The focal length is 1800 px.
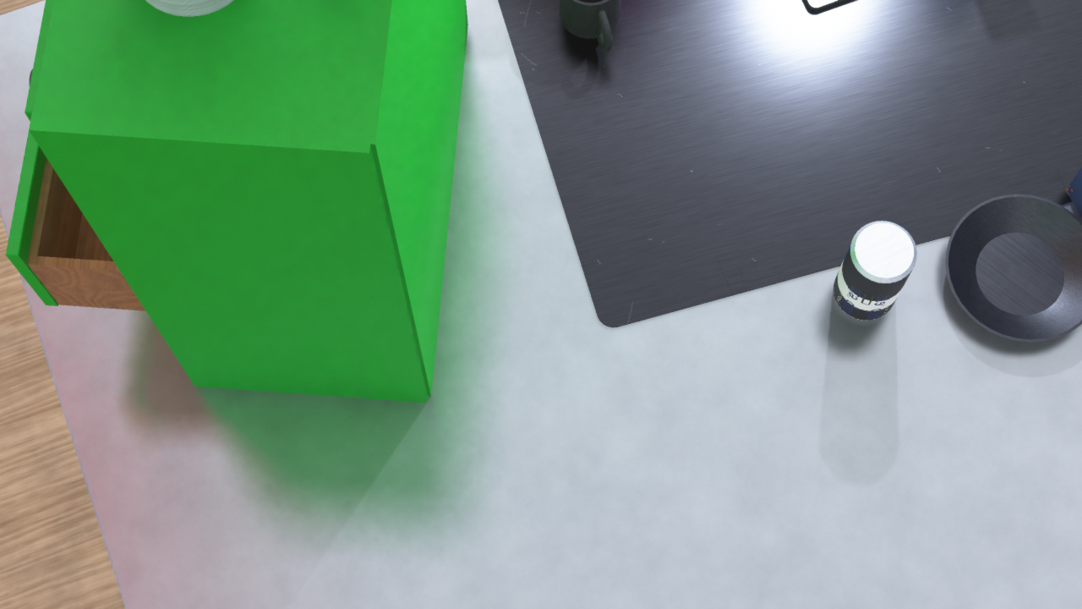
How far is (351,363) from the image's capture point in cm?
174.1

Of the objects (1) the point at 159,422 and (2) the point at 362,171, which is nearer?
(2) the point at 362,171

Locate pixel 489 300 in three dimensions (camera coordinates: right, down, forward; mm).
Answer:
(-54, -4, 1890)

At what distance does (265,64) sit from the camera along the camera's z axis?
1.28 metres

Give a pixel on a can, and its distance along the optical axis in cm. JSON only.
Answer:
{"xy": [874, 270], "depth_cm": 176.9}

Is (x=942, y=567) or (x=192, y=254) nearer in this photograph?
(x=192, y=254)

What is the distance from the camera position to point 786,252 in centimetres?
190.4

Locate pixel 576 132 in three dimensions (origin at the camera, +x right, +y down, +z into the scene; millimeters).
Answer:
(39, -187, 1951)

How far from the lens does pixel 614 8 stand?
1946 millimetres

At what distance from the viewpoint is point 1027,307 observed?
188.0cm

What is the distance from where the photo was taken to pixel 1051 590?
178.6cm

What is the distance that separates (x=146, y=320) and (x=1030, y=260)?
933 millimetres

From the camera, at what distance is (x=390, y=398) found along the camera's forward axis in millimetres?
1849

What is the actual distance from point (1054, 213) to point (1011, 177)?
0.06m

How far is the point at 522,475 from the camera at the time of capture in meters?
1.83

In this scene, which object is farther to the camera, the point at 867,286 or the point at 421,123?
the point at 867,286

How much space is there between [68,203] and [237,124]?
0.48m

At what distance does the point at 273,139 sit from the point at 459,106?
0.71 m
